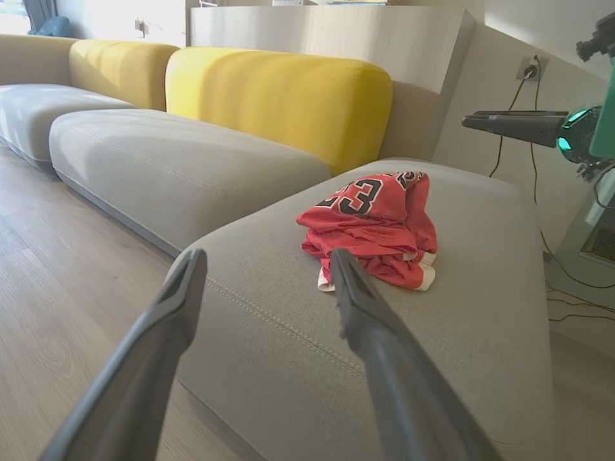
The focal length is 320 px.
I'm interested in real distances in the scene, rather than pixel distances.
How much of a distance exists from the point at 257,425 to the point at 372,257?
27.9 centimetres

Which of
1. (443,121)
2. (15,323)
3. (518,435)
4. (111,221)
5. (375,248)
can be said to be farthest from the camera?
(443,121)

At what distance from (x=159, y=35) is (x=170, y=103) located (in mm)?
707

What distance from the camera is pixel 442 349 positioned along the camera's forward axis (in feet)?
1.219

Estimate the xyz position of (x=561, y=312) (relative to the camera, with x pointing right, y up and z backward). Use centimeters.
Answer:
(87.1, -28.3, -114.6)

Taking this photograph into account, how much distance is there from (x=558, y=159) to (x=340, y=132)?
33.88 inches

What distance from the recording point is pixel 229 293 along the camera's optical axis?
0.436 metres

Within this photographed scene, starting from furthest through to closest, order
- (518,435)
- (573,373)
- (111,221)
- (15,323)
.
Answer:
(111,221) → (573,373) → (15,323) → (518,435)

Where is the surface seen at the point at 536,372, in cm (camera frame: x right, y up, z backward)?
(26.1, -16.3, -38.0)

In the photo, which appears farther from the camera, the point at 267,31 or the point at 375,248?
the point at 267,31

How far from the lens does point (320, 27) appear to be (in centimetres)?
135.8

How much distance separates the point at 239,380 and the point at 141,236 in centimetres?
84.8

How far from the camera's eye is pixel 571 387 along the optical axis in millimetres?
839

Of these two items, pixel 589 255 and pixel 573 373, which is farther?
pixel 589 255

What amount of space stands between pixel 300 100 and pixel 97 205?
0.872 m

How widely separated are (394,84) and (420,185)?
98.1cm

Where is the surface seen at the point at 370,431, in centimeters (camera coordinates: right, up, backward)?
(6.5, -20.8, -33.6)

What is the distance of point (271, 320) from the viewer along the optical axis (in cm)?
40.2

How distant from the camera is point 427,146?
1364 millimetres

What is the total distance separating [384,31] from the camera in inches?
48.60

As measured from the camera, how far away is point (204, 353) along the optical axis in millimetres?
458

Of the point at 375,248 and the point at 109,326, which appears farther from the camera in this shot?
the point at 109,326

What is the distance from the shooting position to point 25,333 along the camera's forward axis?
2.196ft
